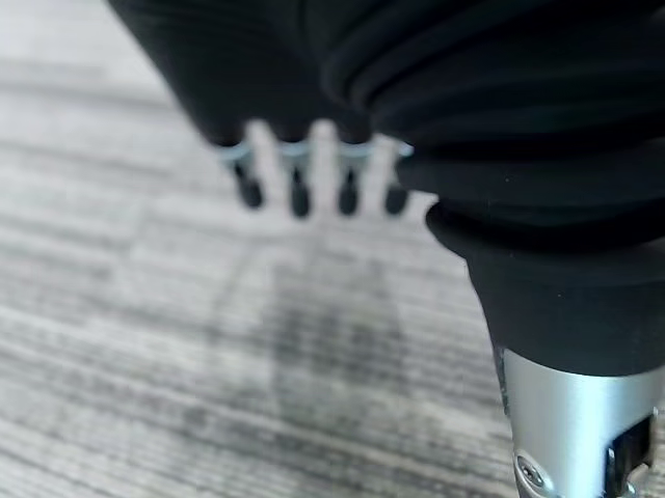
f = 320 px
1. Does pixel [615, 462] or pixel [18, 410] sit farther from the camera?
pixel [18, 410]
2. Does pixel [352, 483] or pixel [340, 282] sit farther from the camera?
pixel [340, 282]
3. Does pixel [89, 395] or pixel [550, 337] sit farther from the camera?
pixel [89, 395]
4. Estimate how far from the lens pixel [214, 470] is. Answer in m. Just the number.
0.203
